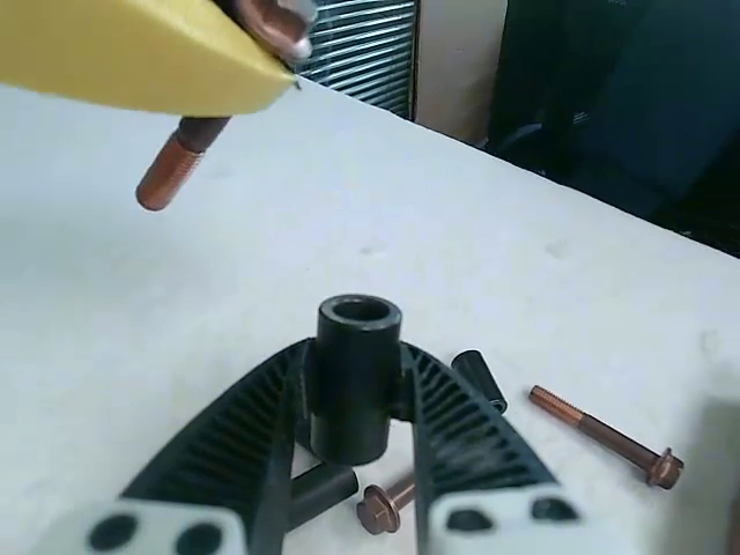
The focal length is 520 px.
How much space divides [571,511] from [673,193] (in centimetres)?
47.5

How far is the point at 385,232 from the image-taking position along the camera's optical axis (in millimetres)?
386

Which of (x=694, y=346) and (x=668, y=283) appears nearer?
(x=694, y=346)

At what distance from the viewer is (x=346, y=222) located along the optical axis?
0.391 metres

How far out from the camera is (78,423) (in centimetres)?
24.0

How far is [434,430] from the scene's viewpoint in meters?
0.098

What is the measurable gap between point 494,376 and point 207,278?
183mm

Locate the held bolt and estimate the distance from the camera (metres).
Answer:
(175, 174), 0.143 metres

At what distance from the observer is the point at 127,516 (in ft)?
0.245

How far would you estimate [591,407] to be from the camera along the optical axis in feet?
0.936

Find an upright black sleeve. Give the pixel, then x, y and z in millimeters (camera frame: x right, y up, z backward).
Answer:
(355, 375), at (-6, -23, -120)

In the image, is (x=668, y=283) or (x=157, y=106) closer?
(x=157, y=106)

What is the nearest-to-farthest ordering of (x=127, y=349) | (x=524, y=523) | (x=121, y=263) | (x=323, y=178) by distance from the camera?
(x=524, y=523) → (x=127, y=349) → (x=121, y=263) → (x=323, y=178)

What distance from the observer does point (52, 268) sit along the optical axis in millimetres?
314

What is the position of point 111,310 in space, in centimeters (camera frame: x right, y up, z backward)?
(-15.2, -1.8, -29.5)

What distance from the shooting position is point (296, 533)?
0.215 metres

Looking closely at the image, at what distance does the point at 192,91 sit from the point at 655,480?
0.843 ft

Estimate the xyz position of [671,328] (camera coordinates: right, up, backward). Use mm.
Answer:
(191, -34, -344)

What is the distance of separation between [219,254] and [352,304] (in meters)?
0.233
